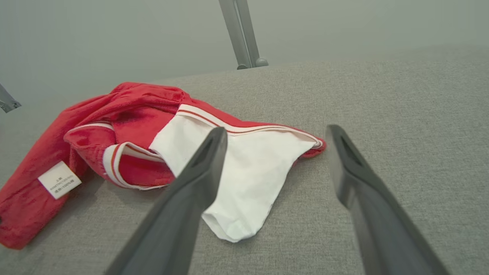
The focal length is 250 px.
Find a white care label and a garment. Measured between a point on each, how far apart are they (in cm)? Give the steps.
White care label: pixel (58, 179), depth ≈ 24.4 cm
Garment: pixel (101, 134), depth ≈ 24.9 cm
Offset in the image plane ≈ 6.2 cm
Depth offset = 24.9 − 24.4 = 0.5 cm
Straight-line distance = √(offset in the image plane² + depth offset²) = √(6.2² + 0.5²) = 6.2 cm
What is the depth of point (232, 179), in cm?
23.8
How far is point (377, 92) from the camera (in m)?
0.33
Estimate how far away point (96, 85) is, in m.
0.90
